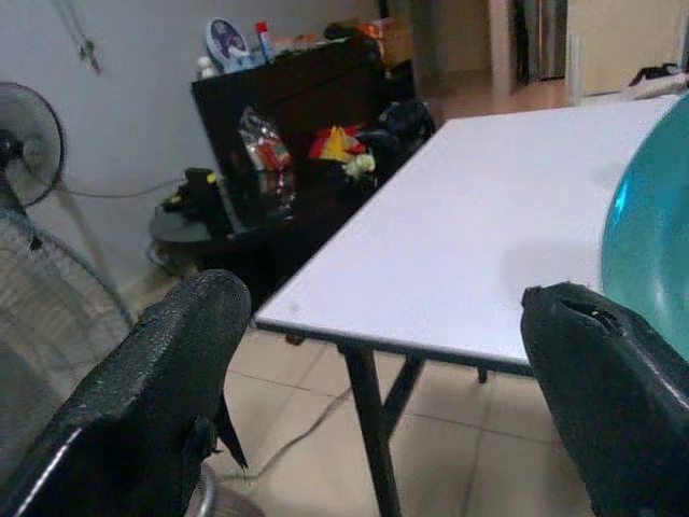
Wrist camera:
- Give me the range from the camera to the spot at pixel (x=212, y=437).
1) 5 cm
2) 12 cm
3) 19 cm
4) 8 cm
- 4
- Depth comparison between the spot at pixel (x=593, y=302) and the spot at pixel (x=566, y=269): which is farther?
1) the spot at pixel (x=566, y=269)
2) the spot at pixel (x=593, y=302)
- 1
- Tell me the distance from the viewpoint to the spot at pixel (x=479, y=416).
1) 177 cm
2) 315 cm
3) 100 cm
4) 56 cm
- 3
- Is the spot at pixel (x=559, y=410) or the spot at pixel (x=369, y=303) the nearer one?
1) the spot at pixel (x=559, y=410)
2) the spot at pixel (x=369, y=303)
- 1
- Give me the depth of the spot at pixel (x=455, y=304).
1) 17 cm
2) 12 cm
3) 38 cm
4) 26 cm
- 3
